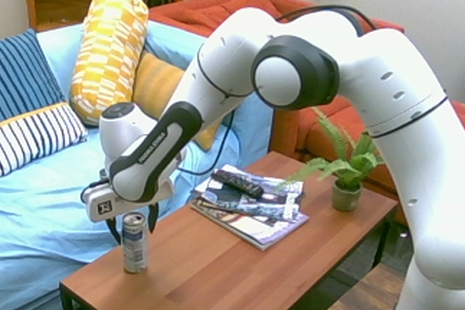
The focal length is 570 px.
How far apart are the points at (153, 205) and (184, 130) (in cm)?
37.5
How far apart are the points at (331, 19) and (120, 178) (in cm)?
45.1
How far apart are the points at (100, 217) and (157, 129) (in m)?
0.340
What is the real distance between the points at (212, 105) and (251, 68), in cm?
9.4
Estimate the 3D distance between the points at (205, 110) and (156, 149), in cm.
11.3
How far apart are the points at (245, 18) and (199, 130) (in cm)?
19.4
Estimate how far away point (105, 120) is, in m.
1.101
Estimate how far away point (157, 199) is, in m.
1.282
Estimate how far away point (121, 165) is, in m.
1.041
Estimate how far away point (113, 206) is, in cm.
124.1
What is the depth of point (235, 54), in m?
0.861
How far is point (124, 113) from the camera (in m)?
1.096
